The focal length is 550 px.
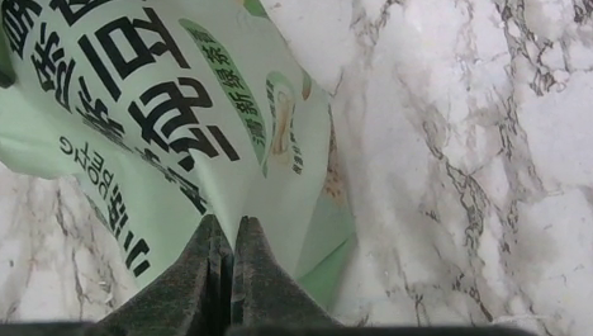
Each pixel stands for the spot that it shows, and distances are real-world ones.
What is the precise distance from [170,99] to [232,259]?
2.08 inches

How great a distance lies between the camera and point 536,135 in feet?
0.900

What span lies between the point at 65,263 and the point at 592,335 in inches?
11.14

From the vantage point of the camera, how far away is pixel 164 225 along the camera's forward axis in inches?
6.28

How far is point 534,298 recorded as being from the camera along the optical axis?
0.259 meters

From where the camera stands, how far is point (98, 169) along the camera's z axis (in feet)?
0.567

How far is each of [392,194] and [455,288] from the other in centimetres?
5.4

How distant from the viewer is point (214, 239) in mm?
121

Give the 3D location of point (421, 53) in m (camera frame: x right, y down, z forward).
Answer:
(0.066, -0.061, 0.298)

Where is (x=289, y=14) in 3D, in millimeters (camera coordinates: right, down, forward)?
(-5, -91, 325)

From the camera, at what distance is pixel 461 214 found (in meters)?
0.275

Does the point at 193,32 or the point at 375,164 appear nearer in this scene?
the point at 193,32

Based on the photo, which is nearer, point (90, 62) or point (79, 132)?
point (90, 62)

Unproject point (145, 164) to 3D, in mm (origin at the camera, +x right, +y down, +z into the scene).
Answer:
(-45, -1, 161)

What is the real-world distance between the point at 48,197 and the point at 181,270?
0.913ft

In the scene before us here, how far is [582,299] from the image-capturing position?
0.835ft

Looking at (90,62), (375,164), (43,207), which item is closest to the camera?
(90,62)

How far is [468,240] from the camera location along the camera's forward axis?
272mm

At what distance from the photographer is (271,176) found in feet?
0.536

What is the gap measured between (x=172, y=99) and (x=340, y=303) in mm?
172

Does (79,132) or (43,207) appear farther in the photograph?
(43,207)

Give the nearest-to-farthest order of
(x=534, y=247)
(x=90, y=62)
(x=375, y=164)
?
1. (x=90, y=62)
2. (x=534, y=247)
3. (x=375, y=164)

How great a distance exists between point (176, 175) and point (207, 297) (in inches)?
2.50
